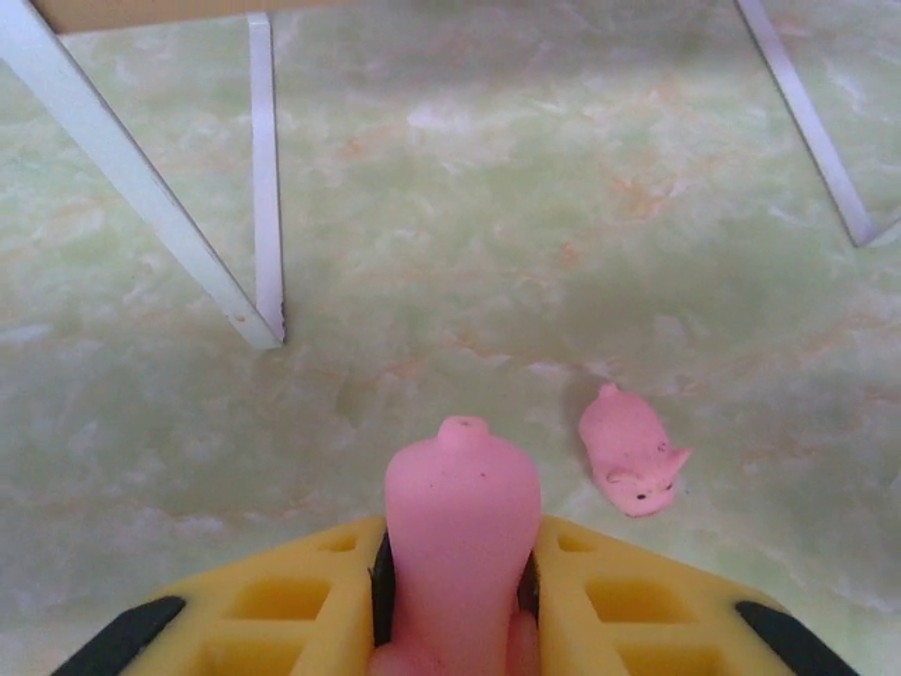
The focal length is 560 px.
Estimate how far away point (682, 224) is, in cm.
26.6
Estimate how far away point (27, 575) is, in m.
0.208
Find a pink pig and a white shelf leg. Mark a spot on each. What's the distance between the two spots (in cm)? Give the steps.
Pink pig: pixel (637, 465), depth ≈ 19.8 cm
White shelf leg: pixel (33, 49), depth ≈ 10.4 cm
Difference in the image plane ≈ 17.7 cm
Depth difference = 19.8 - 10.4 = 9.4 cm
Total distance = √(difference in the image plane² + depth difference²) = √(17.7² + 9.4²) = 20.0 cm
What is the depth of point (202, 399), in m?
0.234
